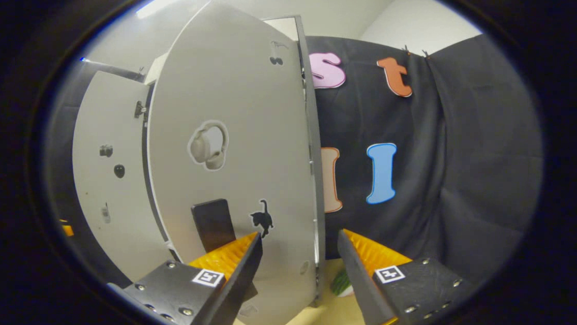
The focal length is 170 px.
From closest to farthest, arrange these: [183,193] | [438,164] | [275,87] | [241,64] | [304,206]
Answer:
[183,193], [241,64], [275,87], [304,206], [438,164]

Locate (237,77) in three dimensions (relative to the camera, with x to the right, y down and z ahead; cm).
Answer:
(-6.2, -11.3, 16.6)

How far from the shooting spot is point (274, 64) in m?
0.222

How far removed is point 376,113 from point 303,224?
633 millimetres

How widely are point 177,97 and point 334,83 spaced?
676 millimetres

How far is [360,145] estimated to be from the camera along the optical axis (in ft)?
2.123

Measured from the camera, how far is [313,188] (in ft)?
0.992

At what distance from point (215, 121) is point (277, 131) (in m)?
0.099

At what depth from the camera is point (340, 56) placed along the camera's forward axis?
63.0cm

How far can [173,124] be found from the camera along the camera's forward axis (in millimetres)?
109

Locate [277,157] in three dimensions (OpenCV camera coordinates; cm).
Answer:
(-1.5, -0.8, 22.6)

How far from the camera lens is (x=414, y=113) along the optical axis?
24.54 inches

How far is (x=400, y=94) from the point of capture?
62.1 cm

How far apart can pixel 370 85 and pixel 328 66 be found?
0.713 ft

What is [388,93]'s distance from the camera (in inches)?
24.58

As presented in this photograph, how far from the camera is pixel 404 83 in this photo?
2.030 ft

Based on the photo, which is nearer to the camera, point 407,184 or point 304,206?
point 304,206

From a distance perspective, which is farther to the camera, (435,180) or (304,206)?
(435,180)

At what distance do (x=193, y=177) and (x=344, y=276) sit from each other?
68.0cm

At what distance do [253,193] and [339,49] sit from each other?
2.887 ft

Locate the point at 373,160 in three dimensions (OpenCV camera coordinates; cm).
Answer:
(36.5, -1.0, 65.1)

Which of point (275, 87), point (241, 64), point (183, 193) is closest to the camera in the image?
point (183, 193)
